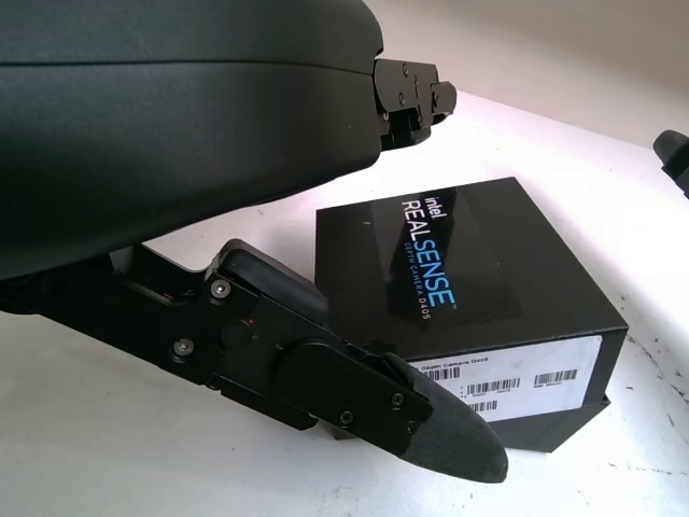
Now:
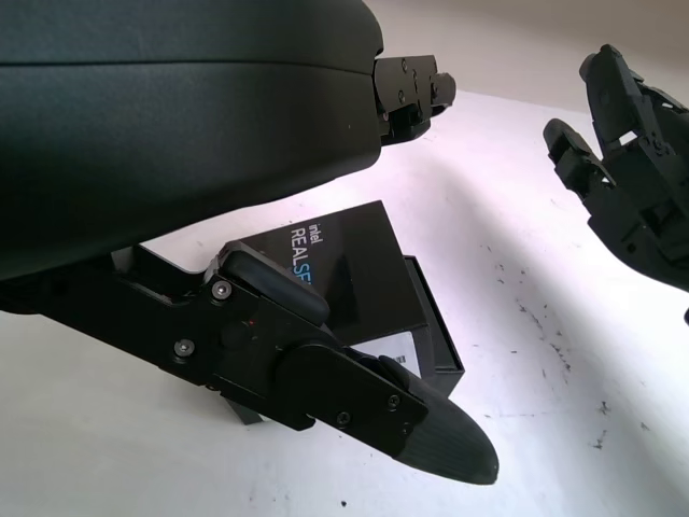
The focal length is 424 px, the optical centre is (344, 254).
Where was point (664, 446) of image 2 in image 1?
out of view
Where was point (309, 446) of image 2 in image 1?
[395, 470]
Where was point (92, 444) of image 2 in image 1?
[120, 425]
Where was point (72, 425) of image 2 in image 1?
[98, 398]
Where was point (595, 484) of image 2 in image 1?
out of view
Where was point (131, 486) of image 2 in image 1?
[166, 491]
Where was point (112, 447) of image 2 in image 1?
[145, 434]
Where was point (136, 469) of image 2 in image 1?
[173, 468]
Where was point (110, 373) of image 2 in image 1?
hidden
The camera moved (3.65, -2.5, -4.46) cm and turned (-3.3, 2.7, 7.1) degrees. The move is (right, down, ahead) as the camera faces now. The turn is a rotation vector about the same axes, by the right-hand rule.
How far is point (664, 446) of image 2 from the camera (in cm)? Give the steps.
In image 1: out of view, so can't triangulate
Depth ~ 24.9 cm
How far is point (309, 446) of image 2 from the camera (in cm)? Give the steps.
In image 1: (395, 470)
Lens distortion: small
With the camera's turn undone = (395, 470) rotated by (3.3, -2.7, -7.1) degrees = (398, 433)
Disparity in x = 398 - 309 = 89 px
Pixels from centre = 398 - 344 = 54 px
Depth = (focal length * move right - pixels from centre * move ahead) / disparity = (424 * 3.65 - 54 * (-4.46)) / 89 = (1547.6 - (-240.84)) / 89 = 1788.44 / 89 = 20.1 cm
